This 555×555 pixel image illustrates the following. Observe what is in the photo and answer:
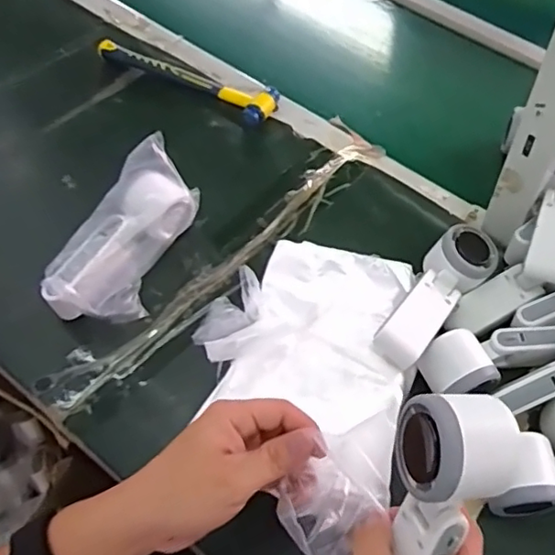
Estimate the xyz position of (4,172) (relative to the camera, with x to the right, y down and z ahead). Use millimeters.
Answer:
(-321, -126, 764)

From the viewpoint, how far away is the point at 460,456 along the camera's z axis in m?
0.293

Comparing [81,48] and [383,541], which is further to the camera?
[81,48]

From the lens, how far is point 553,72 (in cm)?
43.8

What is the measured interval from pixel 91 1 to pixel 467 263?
66.8 cm

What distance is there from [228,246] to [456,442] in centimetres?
37.7

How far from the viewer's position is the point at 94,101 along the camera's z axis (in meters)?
0.765

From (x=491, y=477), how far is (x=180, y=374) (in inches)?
12.25

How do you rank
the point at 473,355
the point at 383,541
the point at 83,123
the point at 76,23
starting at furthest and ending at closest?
1. the point at 76,23
2. the point at 83,123
3. the point at 473,355
4. the point at 383,541

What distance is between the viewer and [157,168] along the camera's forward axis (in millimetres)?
600

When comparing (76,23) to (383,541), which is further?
(76,23)

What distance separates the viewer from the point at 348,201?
2.076 ft

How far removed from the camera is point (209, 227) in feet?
2.092

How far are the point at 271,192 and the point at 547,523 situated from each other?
42.9 cm

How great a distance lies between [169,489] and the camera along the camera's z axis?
0.356 meters

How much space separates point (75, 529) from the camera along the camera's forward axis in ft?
1.180

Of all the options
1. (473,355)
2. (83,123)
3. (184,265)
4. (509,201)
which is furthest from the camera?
(83,123)

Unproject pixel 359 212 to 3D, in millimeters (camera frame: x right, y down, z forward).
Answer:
(92, -71, 625)

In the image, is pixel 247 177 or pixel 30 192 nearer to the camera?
pixel 247 177

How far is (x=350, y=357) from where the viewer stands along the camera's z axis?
486 millimetres

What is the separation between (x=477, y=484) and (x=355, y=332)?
208 mm

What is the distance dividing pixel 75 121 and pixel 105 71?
8.3 centimetres

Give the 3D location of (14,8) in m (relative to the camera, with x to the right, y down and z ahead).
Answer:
(-0.355, -0.373, 0.876)
